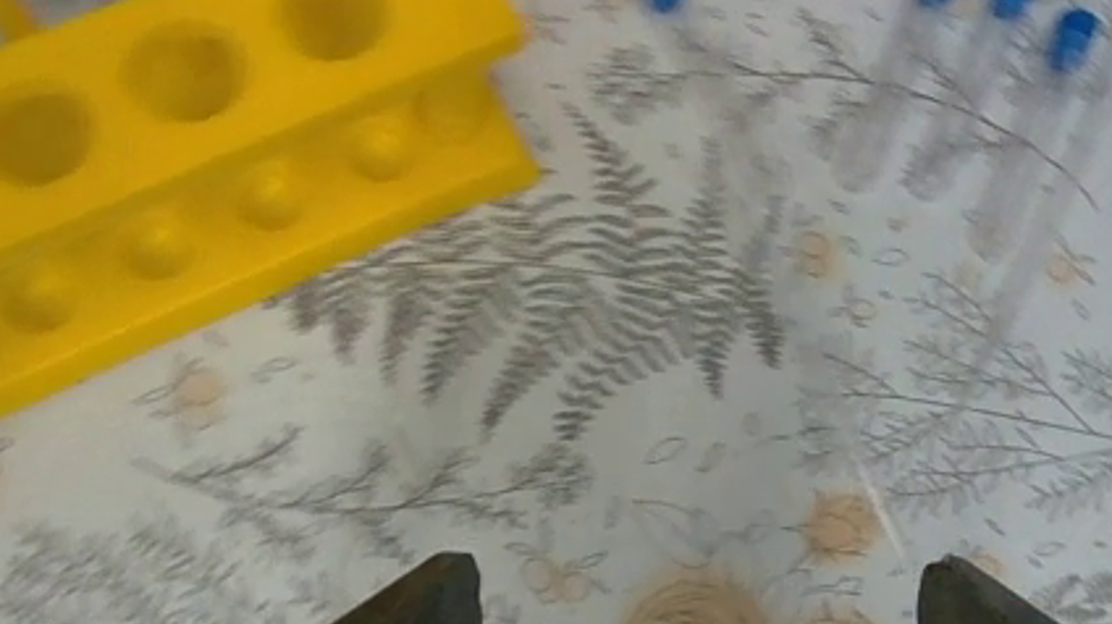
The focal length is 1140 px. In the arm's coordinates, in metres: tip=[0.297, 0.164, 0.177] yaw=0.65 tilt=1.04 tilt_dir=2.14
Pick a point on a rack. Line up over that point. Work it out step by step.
Rack: at (56, 145)
Where the gripper would land: (624, 606)
Gap right in the picture ≈ -0.121 m
Gap up in the picture ≈ 0.092 m
Picture right, in the arm's axes = (cos(yaw), sin(yaw)) = (cos(0.65), sin(0.65)) = (0.796, 0.605)
Picture up, in the arm's axes = (-sin(yaw), cos(yaw)) = (-0.605, 0.796)
Move = gap right · picture right + gap up · picture up = -0.121 · (0.796, 0.605) + 0.092 · (-0.605, 0.796) = (-0.152, 0.000) m
Target = tip + move = (0.297, 0.164) + (-0.152, 0.000) = (0.145, 0.164) m
Length of the move = √((-0.152)² + 0.000²) = 0.152 m
Lined up before moving (within 0.02 m)? 0.152 ≥ 0.02, so no
